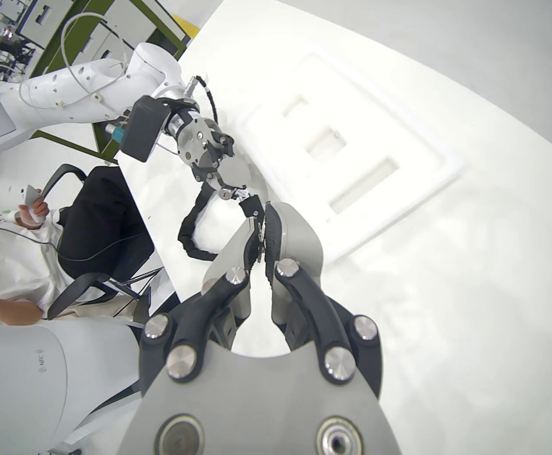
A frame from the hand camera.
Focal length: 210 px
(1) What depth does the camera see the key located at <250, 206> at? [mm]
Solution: 326 millimeters from the camera.
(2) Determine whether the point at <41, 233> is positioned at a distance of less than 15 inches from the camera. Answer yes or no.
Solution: no
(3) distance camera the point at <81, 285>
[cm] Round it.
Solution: Roughly 58 centimeters.
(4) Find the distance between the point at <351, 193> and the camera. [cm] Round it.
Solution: Estimated at 29 centimeters.
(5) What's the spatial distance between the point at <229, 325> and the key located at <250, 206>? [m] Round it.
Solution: approx 0.25 meters
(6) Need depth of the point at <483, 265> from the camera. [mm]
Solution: Its depth is about 241 millimeters.
